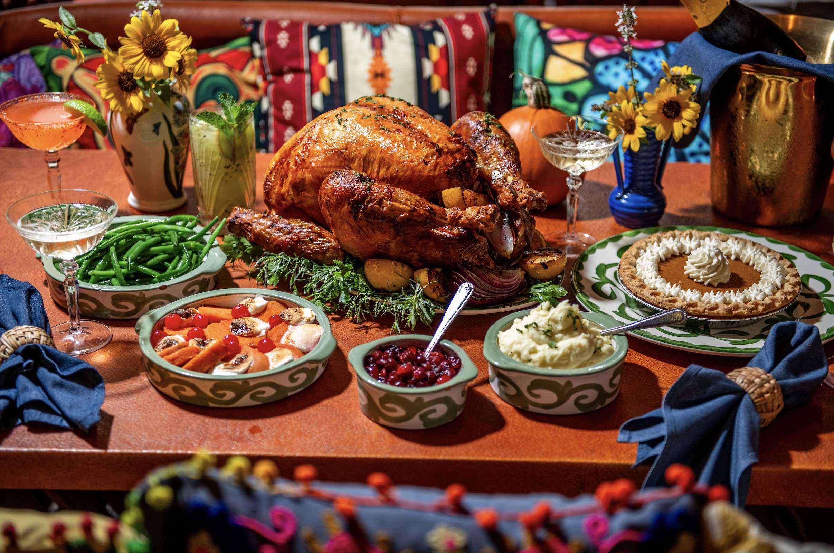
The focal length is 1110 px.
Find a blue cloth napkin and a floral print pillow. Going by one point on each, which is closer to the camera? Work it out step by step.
Blue cloth napkin: pixel (726, 413), depth ≈ 107.4 cm
Floral print pillow: pixel (591, 71), depth ≈ 203.2 cm
Depths: 107.4 < 203.2
Closer: blue cloth napkin
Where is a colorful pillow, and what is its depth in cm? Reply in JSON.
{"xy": [371, 67], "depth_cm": 199.3}
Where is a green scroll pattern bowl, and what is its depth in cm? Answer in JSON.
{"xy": [234, 383], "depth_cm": 110.7}
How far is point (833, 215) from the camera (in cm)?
153.8
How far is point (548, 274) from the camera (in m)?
1.298
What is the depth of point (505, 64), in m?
2.173
